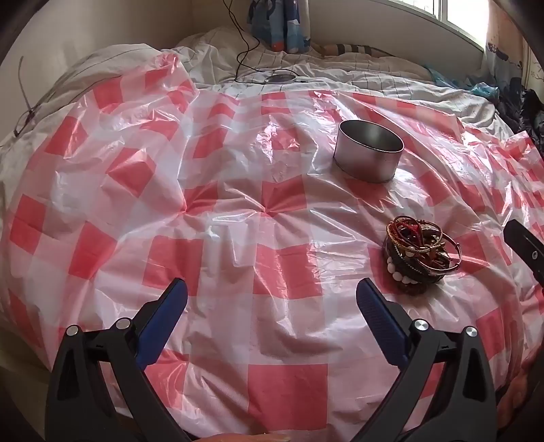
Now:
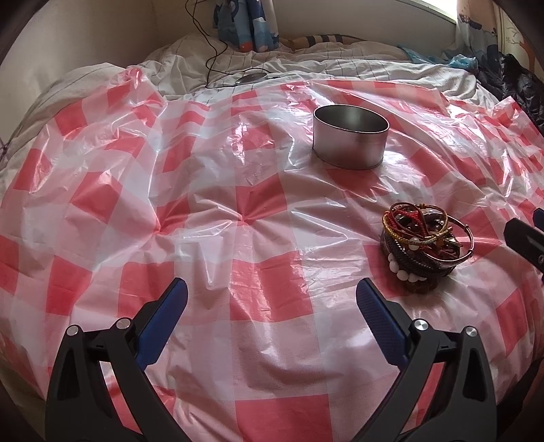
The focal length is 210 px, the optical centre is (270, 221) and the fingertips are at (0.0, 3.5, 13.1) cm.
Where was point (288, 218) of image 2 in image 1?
[307, 215]
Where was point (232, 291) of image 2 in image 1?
[256, 270]
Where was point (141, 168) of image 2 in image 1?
[174, 151]
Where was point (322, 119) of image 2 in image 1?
[346, 133]
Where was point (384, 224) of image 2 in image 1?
[387, 232]
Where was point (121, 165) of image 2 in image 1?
[156, 145]
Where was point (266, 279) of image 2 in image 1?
[284, 264]
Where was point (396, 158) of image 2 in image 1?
[406, 176]
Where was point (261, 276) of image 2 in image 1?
[281, 261]
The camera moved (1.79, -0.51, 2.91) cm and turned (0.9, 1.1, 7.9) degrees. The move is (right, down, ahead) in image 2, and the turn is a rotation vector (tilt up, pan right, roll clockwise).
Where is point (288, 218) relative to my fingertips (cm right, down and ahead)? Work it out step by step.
Same point in image 1: (307, 215)
Lens distortion: small
Corrected for the turn = (307, 215) rotated by (-0.9, -1.1, -7.9) degrees = (302, 214)
Disparity in x = 302 - 288 = 14 px
Pixels from centre = 302 - 270 = 32 px
Depth = (focal length × move right - pixels from centre × move ahead) / disparity = (210 × 1.79 - 32 × 2.91) / 14 = (375.9 - 93.12) / 14 = 282.78 / 14 = 20.2 cm
Right of the camera = (x - centre x) × depth / focal length = (288 - 270) × 20.2 / 210 = 1.7 cm
Down from the camera = (y - centre y) × depth / focal length = (218 - 221) × 20.2 / 210 = -0.3 cm
Offset = (right, down, depth) - fingertips = (1.7, -0.3, 20.2) - (0.0, 3.5, 13.1) = (1.7, -3.8, 7.1) cm
Between the fingers? no
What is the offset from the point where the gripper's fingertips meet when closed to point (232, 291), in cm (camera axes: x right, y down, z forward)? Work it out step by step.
Same point in image 1: (256, 270)
Lens distortion: too large to triangulate
Depth by eye ≈ 13.9 cm
Right of the camera ≈ -2.6 cm
Down from the camera ≈ 4.9 cm
Offset = (right, down, depth) - fingertips = (-2.6, 4.9, 13.9) - (0.0, 3.5, 13.1) = (-2.6, 1.4, 0.8) cm
Between the fingers? maybe
